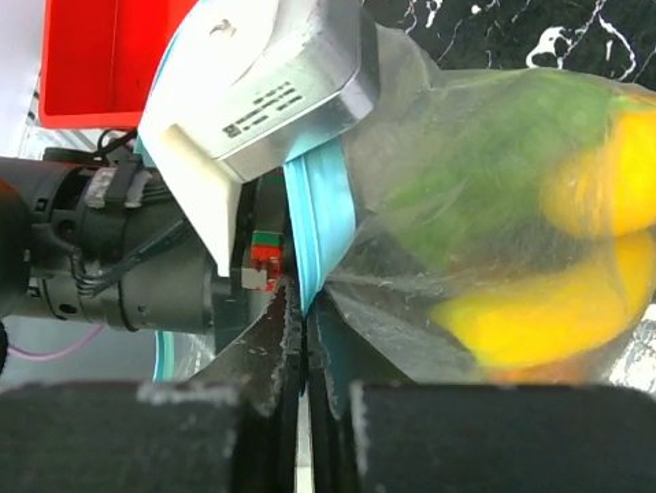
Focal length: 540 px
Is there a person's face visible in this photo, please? No, there is no person's face visible in the photo.
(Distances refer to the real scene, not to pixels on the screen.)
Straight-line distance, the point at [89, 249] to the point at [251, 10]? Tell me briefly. Estimated: 0.104 metres.
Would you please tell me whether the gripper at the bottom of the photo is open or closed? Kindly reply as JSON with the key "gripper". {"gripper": "closed"}
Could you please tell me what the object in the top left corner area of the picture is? It is a red plastic bin.
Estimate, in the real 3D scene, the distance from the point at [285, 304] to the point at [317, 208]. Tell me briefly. Approximately 0.024 metres.
